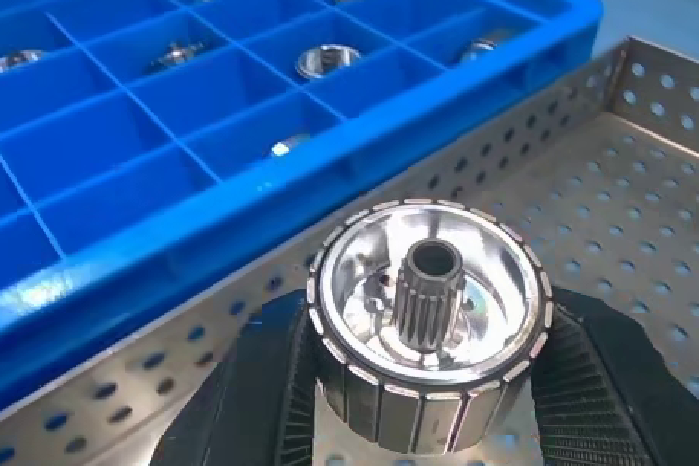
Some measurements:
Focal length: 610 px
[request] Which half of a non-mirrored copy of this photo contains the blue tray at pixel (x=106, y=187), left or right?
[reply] left
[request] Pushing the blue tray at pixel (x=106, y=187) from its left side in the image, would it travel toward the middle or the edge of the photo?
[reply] the middle
